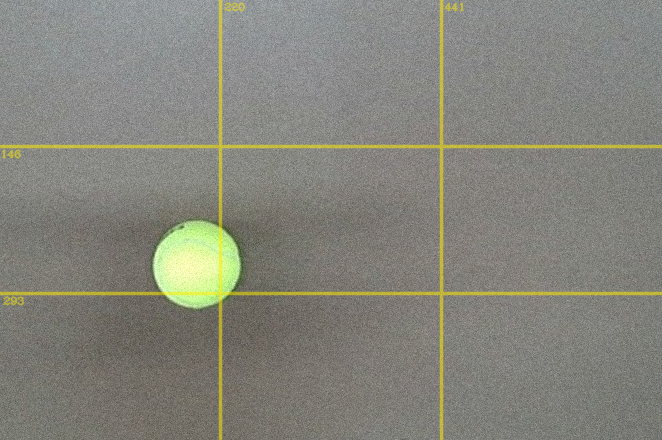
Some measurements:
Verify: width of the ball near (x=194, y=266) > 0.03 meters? yes
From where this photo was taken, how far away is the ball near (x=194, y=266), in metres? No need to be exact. 0.50 meters
